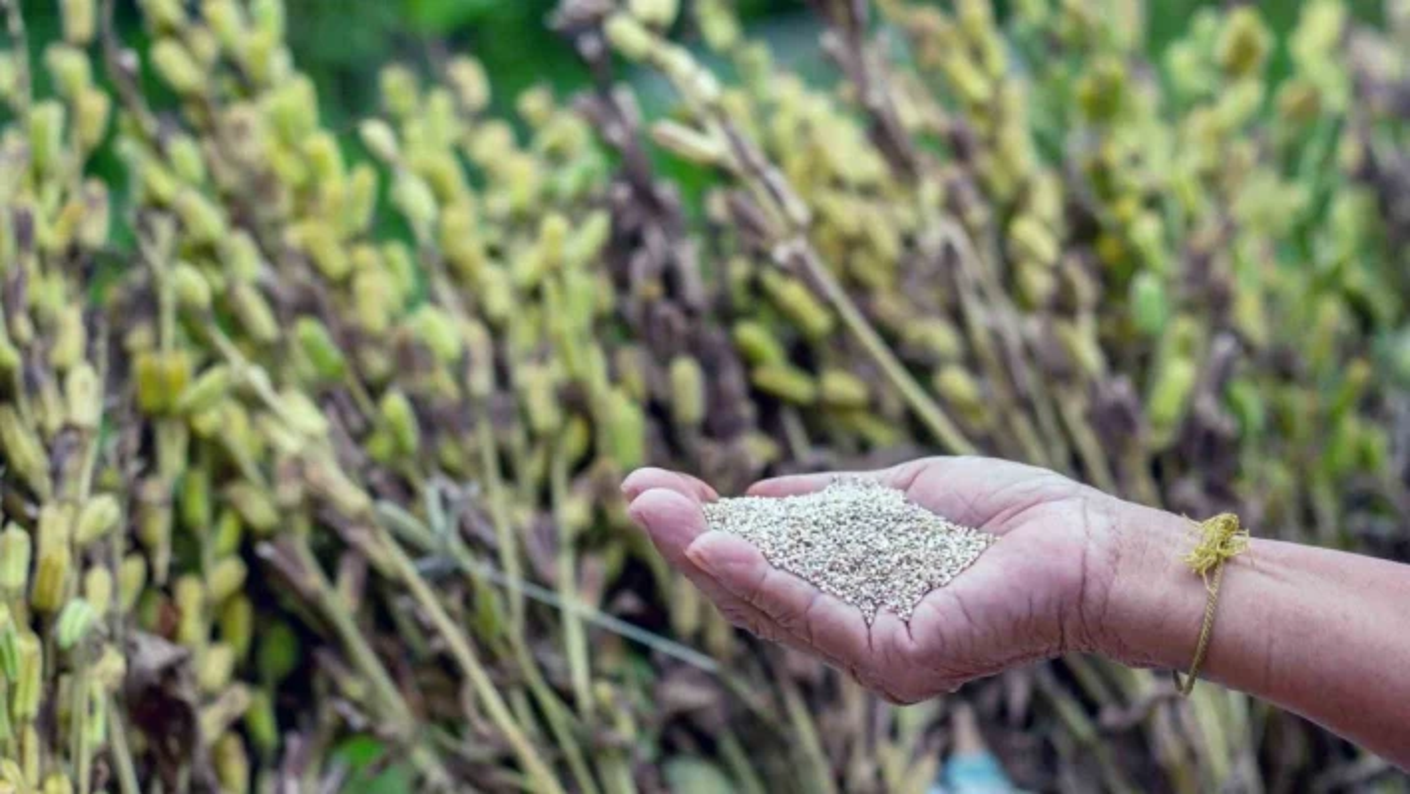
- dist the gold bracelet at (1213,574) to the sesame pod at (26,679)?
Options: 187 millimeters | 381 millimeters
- 381 millimeters
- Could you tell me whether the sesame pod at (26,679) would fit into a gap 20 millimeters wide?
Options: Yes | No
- Yes
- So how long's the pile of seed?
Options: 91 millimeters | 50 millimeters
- 91 millimeters
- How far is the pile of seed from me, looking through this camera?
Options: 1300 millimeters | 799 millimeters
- 799 millimeters
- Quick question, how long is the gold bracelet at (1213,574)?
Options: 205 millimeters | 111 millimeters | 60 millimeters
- 60 millimeters
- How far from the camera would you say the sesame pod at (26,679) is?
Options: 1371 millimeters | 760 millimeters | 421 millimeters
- 760 millimeters
